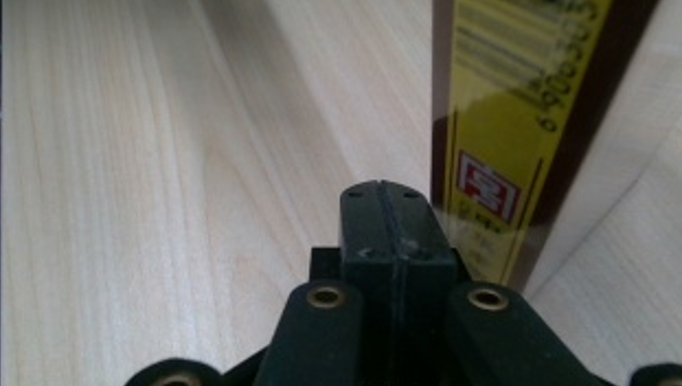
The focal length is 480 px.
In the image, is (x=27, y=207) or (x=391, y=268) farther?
(x=27, y=207)

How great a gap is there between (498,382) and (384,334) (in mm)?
24

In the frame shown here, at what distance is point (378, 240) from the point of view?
7.5cm

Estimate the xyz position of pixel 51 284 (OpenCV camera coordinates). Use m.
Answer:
(-0.083, 0.026, 0.135)

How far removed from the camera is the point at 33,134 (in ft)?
0.54

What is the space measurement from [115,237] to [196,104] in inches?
2.07

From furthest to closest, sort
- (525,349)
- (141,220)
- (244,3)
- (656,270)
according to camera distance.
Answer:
(244,3)
(141,220)
(656,270)
(525,349)

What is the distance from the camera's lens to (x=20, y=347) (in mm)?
126

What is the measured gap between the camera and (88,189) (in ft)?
0.49

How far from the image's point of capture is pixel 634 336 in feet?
0.36

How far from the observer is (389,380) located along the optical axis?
0.07m

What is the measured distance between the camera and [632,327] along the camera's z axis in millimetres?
110

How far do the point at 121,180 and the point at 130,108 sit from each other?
3.1 centimetres

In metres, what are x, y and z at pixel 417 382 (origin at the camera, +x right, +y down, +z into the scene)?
(0.012, 0.030, 0.075)

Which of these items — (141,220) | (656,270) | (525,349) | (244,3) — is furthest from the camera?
(244,3)

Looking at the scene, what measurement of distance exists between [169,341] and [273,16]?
12.3 cm

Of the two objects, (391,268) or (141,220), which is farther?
(141,220)

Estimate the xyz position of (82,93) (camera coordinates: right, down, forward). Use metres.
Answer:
(-0.096, -0.037, 0.174)

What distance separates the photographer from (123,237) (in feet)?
0.46

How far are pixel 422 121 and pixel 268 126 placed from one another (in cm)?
4.9

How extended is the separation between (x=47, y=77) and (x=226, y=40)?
72 millimetres

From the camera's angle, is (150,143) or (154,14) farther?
(154,14)

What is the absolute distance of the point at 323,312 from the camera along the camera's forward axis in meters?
0.07
